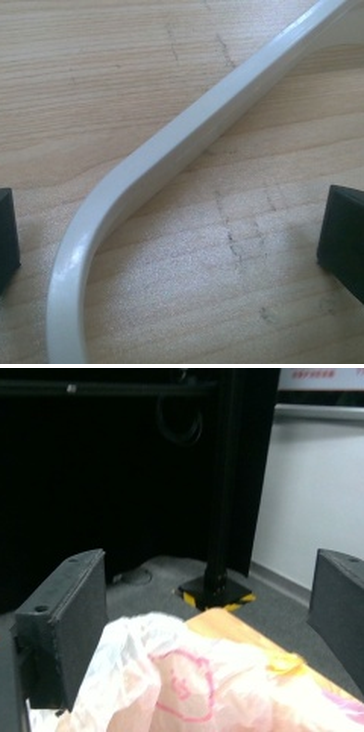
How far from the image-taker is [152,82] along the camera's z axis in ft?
0.425

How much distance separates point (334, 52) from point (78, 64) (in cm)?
10.8

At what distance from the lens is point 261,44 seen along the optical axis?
14.7cm

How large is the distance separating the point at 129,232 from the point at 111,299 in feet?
0.067

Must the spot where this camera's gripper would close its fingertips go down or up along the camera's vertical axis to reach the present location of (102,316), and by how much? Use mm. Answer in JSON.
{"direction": "down", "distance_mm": 30}

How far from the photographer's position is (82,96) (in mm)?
122

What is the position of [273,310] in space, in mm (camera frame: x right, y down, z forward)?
(25, 36, 97)

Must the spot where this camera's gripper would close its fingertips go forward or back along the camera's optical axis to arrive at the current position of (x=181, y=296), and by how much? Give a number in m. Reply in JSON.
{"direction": "back", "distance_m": 0.019}

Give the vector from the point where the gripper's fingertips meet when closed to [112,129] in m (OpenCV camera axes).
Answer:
(-0.018, -0.026, 0.004)

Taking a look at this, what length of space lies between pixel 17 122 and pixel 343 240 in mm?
109

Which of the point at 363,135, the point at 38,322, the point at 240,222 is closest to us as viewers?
the point at 38,322

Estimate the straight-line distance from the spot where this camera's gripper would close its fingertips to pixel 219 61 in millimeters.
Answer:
66

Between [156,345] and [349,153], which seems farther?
[349,153]

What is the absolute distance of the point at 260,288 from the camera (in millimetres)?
99

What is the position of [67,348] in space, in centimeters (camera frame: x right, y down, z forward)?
(-2.2, 3.2, 6.0)

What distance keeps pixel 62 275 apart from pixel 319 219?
0.082 meters

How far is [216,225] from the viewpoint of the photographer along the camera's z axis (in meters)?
0.106

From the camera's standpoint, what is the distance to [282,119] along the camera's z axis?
0.129 m

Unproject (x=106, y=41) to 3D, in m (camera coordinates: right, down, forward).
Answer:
(-0.032, -0.060, 0.137)

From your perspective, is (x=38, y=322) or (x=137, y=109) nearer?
(x=38, y=322)

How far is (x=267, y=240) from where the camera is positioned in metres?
0.106

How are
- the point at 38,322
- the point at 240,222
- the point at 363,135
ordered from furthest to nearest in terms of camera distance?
the point at 363,135, the point at 240,222, the point at 38,322

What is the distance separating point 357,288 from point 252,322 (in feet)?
0.091

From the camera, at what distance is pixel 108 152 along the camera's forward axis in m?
0.113

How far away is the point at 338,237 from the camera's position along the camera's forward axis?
3.44 inches

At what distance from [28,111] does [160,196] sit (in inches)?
2.34

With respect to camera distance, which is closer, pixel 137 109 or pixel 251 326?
pixel 251 326
